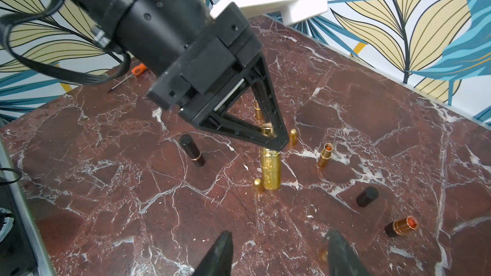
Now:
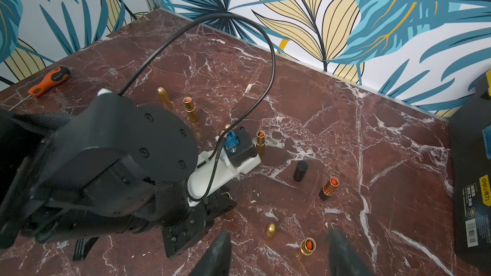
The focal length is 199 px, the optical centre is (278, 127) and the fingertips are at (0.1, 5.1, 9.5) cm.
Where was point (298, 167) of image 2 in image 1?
[365, 191]
